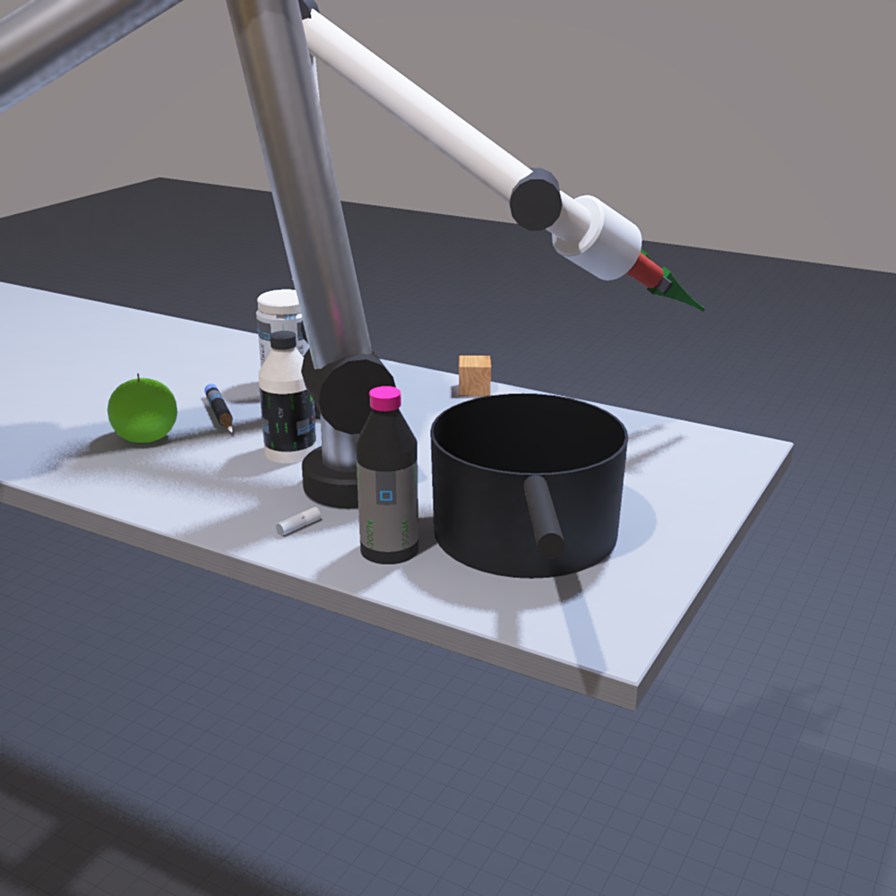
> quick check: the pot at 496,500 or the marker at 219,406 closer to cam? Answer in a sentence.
Measured from the camera, the closer of the pot at 496,500 and the marker at 219,406 is the pot.
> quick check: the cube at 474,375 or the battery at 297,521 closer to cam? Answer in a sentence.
Measured from the camera, the closer of the cube at 474,375 and the battery at 297,521 is the battery.
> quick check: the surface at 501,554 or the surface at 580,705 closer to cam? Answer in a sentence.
Measured from the camera, the closer of the surface at 501,554 and the surface at 580,705 is the surface at 501,554.
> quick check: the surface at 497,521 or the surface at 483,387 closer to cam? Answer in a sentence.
Measured from the camera, the closer of the surface at 497,521 and the surface at 483,387 is the surface at 497,521.
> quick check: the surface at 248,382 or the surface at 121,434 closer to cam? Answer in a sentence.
Measured from the camera, the closer of the surface at 248,382 and the surface at 121,434 is the surface at 121,434.
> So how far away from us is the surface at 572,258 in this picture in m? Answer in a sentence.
The surface at 572,258 sits 1.20 m from the camera.
